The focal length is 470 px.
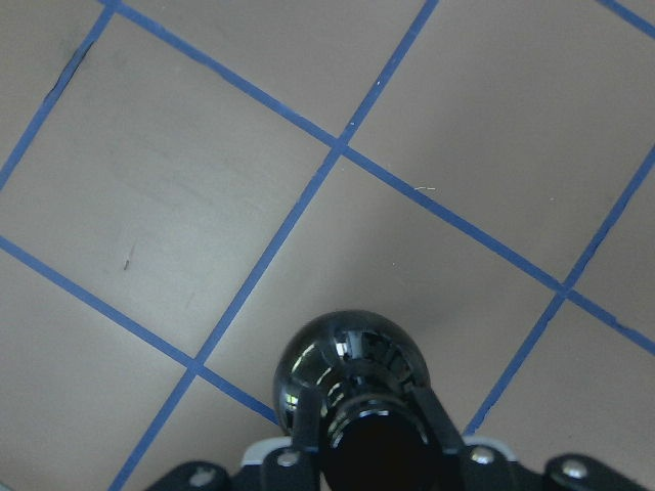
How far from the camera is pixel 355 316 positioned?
0.761ft

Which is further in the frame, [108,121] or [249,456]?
[108,121]

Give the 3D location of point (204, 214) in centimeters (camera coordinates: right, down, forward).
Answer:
(-11.3, -3.0, 42.8)

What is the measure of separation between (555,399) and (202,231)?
35.3cm

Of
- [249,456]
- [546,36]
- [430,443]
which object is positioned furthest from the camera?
[546,36]

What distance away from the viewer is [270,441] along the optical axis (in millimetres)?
122

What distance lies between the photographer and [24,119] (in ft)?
1.401

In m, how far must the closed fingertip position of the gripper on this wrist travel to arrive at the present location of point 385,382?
0.034

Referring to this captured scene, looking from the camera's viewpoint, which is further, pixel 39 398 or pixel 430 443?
pixel 39 398

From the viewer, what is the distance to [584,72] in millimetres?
423

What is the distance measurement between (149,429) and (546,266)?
0.387 meters

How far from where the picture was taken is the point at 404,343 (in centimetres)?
22.6

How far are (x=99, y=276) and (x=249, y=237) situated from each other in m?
0.140

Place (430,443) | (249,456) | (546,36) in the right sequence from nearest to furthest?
(249,456)
(430,443)
(546,36)

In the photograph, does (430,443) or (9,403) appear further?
(9,403)

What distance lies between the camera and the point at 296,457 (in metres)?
0.118

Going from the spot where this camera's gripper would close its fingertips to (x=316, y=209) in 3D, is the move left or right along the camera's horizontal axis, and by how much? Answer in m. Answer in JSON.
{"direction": "left", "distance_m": 0.025}

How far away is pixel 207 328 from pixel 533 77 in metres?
0.370

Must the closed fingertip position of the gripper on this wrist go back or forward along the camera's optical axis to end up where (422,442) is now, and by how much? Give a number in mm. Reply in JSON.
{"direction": "back", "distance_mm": 32}

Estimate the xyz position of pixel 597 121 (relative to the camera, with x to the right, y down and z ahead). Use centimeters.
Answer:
(23.9, -11.3, 42.4)

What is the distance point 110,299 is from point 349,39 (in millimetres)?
318

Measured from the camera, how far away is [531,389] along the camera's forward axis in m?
0.428

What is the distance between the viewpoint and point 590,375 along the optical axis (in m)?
0.428

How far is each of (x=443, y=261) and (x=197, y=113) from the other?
0.848ft

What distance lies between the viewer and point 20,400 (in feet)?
1.416

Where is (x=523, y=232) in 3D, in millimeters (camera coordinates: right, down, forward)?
(173, -13, 426)

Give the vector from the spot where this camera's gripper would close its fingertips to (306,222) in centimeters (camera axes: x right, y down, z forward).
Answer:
(-3.4, -8.0, 26.7)
